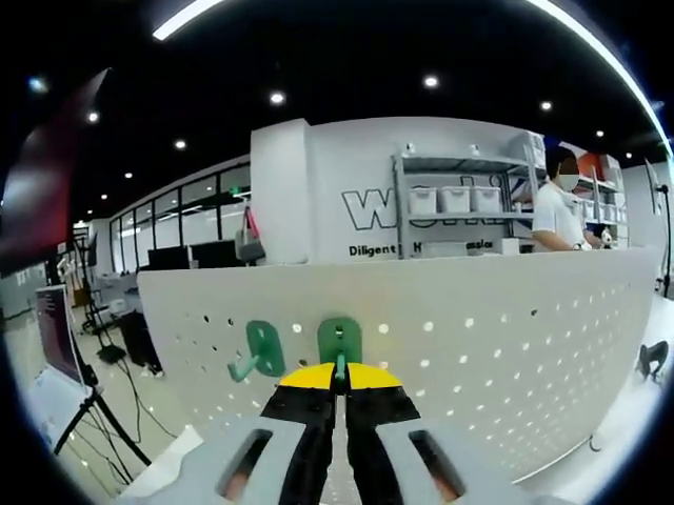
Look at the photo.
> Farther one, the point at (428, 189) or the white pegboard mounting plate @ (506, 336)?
the point at (428, 189)
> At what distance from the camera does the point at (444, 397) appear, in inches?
4.7 inches
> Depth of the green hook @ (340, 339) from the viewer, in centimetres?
12.2 centimetres
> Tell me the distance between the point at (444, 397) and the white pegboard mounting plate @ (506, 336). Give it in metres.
0.058 metres
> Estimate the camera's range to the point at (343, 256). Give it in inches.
102.4 inches
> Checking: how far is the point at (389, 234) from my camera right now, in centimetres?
248.6 centimetres
